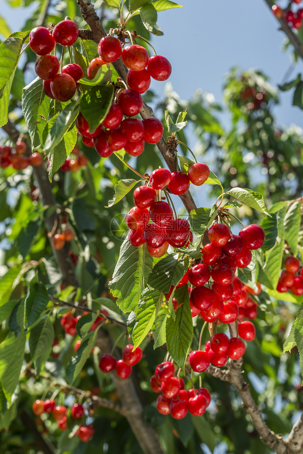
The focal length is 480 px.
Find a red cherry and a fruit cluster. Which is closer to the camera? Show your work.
Red cherry: at (41, 41), depth ~ 40.5 cm
Fruit cluster: at (122, 363), depth ~ 64.8 cm
Compare the depths: 40.5 < 64.8
Closer to the camera: red cherry
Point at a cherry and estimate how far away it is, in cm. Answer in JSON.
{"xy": [178, 232], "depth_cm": 42.5}
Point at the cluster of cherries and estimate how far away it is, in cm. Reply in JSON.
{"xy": [162, 210], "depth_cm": 42.3}
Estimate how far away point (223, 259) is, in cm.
45.5
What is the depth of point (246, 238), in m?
0.468
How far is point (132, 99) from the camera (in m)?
0.395
